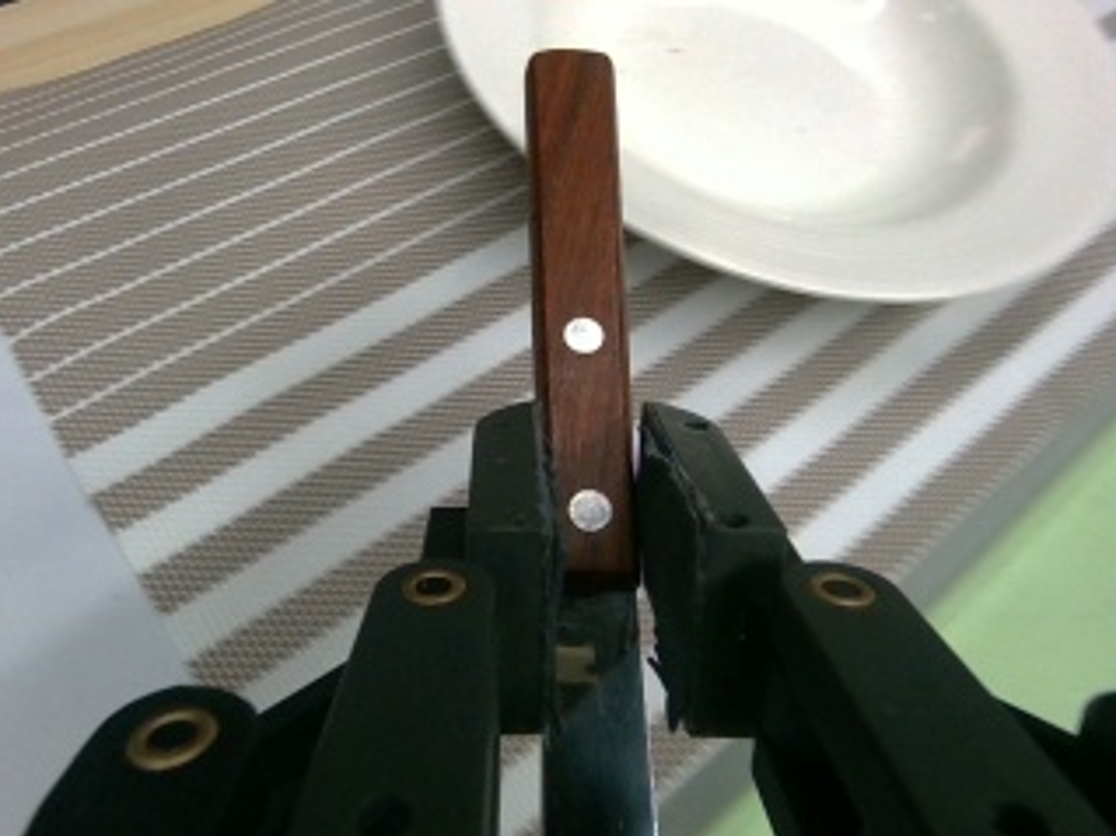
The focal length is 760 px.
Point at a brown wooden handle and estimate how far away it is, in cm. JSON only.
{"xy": [582, 397], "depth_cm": 9.9}
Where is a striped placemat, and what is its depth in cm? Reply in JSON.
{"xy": [232, 208], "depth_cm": 21.2}
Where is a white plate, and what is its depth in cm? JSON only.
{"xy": [876, 145], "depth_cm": 24.6}
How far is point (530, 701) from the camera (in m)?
0.077
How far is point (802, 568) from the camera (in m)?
0.073
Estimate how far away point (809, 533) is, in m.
0.190
